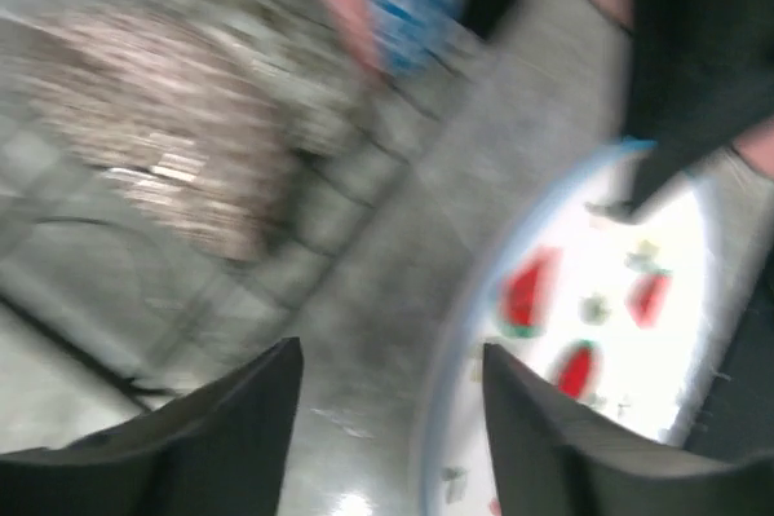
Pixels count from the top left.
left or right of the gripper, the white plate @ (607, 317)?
right
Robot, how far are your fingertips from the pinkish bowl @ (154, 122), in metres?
0.186
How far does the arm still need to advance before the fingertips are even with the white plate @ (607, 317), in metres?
0.060
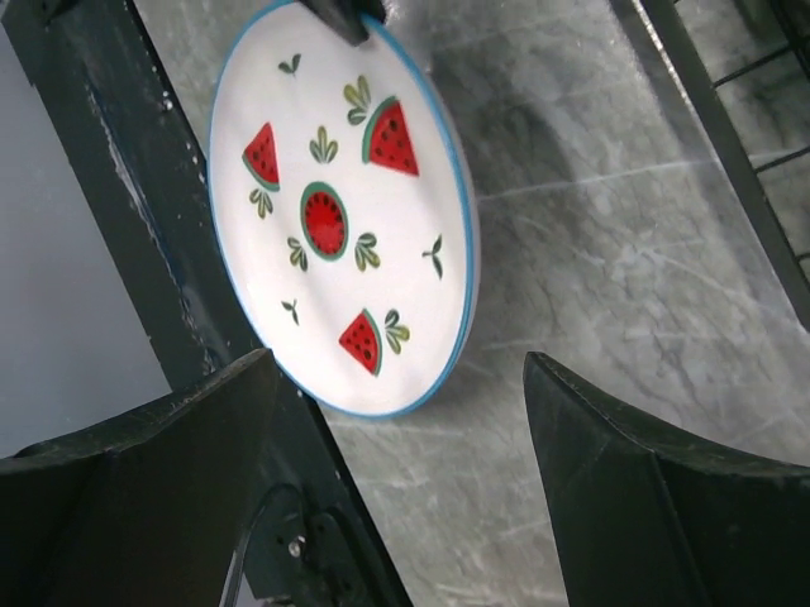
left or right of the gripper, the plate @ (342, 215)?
left
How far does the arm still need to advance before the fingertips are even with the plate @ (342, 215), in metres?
0.114
